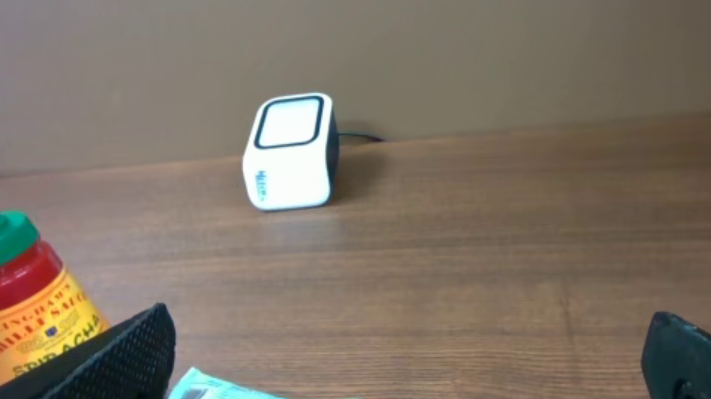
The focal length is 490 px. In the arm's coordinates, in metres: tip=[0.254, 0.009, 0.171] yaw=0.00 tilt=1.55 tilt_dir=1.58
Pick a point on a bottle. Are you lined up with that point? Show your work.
Bottle: at (29, 314)
Where the gripper would land if lowered straight down: below the image
Error right in the image ≈ -0.196 m
Error up in the image ≈ 0.104 m
Image right, in the arm's axes = (cos(yaw), sin(yaw)) = (cos(0.00), sin(0.00)) = (1.000, 0.000)
Image up, in the arm's axes = (-sin(yaw), cos(yaw)) = (0.000, 1.000)
Move = error right × image right + error up × image up = -0.196 × (1.000, 0.000) + 0.104 × (0.000, 1.000) = (-0.196, 0.104) m
Goal = tip + move = (0.254, 0.009) + (-0.196, 0.104) = (0.058, 0.113) m
Distance to move = √((-0.196)² + 0.104²) = 0.222 m
Lined up (within 0.02 m)? 0.222 ≥ 0.02, so no
